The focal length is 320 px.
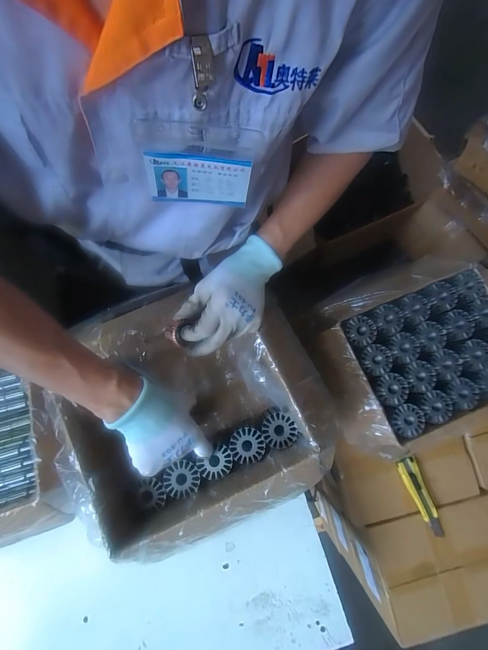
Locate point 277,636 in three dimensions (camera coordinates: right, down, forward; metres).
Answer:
(0.053, 0.490, 0.501)

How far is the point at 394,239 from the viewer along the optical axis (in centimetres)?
115.4

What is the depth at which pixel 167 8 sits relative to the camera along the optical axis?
164mm

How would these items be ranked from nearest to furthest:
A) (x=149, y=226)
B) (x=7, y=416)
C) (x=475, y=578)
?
(x=149, y=226) → (x=7, y=416) → (x=475, y=578)

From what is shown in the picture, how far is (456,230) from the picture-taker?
109.3 centimetres

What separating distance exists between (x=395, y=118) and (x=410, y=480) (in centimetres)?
63.7

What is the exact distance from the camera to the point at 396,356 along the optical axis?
1.749 ft

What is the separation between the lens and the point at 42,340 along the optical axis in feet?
0.986

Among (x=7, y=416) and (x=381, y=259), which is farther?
(x=381, y=259)

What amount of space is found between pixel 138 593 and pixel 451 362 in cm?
63.8

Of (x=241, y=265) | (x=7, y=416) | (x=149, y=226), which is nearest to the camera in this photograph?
(x=149, y=226)

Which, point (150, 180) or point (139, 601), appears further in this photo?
point (139, 601)

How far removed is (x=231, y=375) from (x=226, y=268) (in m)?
0.215

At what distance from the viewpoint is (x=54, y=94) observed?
0.662ft

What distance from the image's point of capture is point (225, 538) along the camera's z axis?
0.526 meters

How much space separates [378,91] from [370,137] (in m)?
0.062

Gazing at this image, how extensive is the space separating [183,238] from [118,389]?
17.9cm

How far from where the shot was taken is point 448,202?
1081 millimetres

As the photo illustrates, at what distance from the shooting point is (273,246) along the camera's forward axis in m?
0.406

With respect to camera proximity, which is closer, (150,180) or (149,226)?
(150,180)

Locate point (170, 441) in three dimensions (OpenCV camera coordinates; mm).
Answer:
(-87, 138, 379)

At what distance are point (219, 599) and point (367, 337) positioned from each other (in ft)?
1.605

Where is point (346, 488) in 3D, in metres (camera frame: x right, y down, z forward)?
(0.212, 0.337, 0.659)
